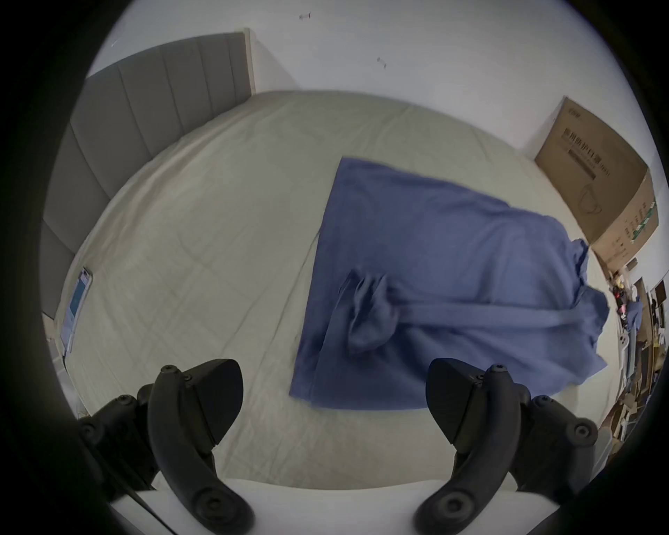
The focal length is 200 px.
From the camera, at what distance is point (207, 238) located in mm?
196

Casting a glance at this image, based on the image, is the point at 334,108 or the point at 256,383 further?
the point at 334,108

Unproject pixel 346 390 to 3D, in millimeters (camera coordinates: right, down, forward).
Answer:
(9, 92, 129)

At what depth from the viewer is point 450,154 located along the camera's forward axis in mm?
346

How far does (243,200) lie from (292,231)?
91 millimetres

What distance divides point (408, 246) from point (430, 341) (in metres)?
0.101

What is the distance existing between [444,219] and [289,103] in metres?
0.615

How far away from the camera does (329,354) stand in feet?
0.470

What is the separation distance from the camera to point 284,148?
30.3cm

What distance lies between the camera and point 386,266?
188 mm

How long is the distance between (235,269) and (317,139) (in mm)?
295

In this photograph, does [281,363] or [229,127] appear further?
[229,127]

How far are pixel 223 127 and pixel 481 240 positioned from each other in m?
0.629

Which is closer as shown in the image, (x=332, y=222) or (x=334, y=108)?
(x=332, y=222)

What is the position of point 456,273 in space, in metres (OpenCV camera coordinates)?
(0.132, 0.006, 0.189)

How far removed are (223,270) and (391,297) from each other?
164mm

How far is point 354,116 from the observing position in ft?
1.359

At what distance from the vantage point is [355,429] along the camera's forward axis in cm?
11.5

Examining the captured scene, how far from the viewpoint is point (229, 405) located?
0.071 meters

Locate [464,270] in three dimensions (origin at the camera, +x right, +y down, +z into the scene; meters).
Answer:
(0.145, 0.003, 0.191)

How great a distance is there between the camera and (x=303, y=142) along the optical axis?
31.6cm

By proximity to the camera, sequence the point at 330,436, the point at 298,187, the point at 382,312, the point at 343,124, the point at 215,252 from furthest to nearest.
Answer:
the point at 343,124
the point at 298,187
the point at 215,252
the point at 382,312
the point at 330,436

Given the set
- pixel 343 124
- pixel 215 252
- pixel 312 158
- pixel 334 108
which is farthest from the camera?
pixel 334 108
